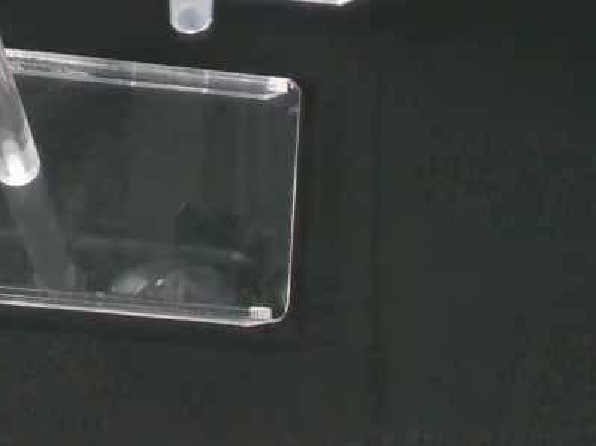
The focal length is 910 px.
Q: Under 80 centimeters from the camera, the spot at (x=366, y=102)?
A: yes
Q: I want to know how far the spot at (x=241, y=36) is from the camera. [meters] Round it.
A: It's roughly 0.36 meters from the lens.
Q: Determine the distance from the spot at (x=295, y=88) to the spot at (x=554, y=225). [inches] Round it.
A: It's about 4 inches.
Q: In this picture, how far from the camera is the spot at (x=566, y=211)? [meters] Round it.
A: Estimated at 0.35 meters.
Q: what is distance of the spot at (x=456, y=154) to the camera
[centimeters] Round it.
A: Somewhere near 35 centimeters.
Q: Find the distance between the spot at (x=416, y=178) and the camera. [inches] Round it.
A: The spot at (x=416, y=178) sits about 14 inches away.
